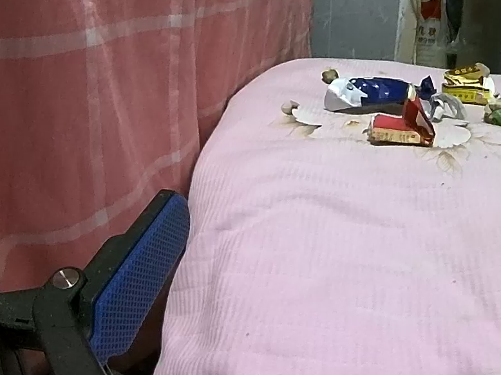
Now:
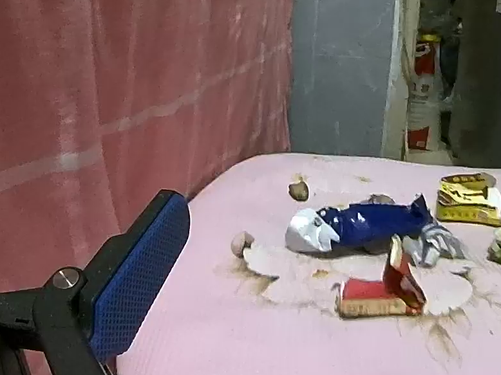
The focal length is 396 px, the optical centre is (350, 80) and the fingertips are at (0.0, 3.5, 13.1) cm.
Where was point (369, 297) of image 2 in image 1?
[392, 128]
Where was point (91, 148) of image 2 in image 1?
[189, 15]
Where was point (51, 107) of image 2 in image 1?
out of view
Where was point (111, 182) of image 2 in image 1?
[194, 51]
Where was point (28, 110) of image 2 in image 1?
out of view
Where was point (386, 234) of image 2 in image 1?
[402, 97]
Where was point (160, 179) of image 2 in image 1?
[219, 65]
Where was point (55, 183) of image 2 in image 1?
[164, 37]
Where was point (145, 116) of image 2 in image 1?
[213, 10]
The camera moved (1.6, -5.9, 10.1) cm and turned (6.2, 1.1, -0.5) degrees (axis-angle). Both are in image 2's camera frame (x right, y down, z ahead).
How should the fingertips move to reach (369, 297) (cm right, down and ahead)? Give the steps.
Same point in image 1: (392, 128)
Lens distortion: too large to triangulate
Depth by eye: about 21.7 cm
Right of the camera: about 1.1 cm
Down from the camera: about 13.4 cm
Offset = (right, down, depth) - fingertips = (1.1, 13.4, 21.7) - (0.0, 3.5, 13.1) = (1.1, 9.9, 8.6) cm
If I closed now, would that point be between the fingertips? no
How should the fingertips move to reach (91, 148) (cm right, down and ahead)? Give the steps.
Same point in image 1: (189, 15)
Lens distortion: too large to triangulate
Depth by eye: about 18.8 cm
Right of the camera: about -14.8 cm
Down from the camera: about 3.9 cm
Offset = (right, down, depth) - fingertips = (-14.8, 3.9, 18.8) - (0.0, 3.5, 13.1) = (-14.8, 0.4, 5.7) cm
If I closed now, would that point be between the fingertips? no
